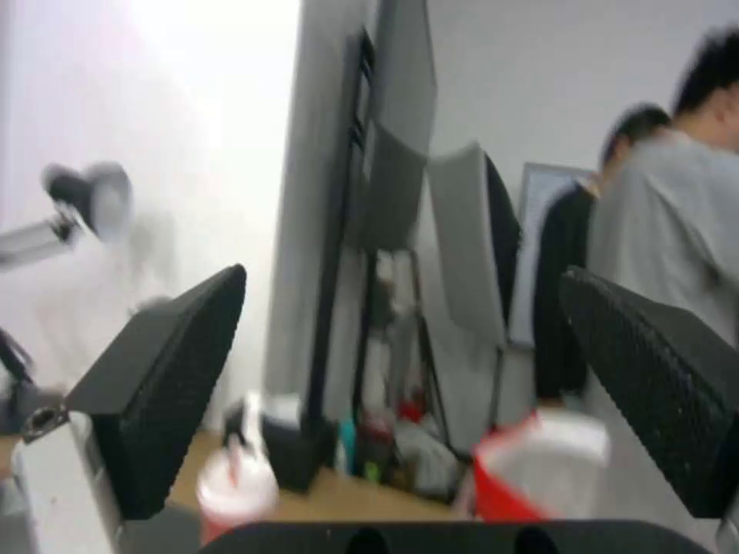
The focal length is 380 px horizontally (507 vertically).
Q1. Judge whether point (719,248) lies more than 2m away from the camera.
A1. No

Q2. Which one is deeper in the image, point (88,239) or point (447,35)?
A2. Point (447,35)

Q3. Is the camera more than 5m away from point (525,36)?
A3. No

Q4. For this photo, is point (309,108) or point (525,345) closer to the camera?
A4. Point (309,108)

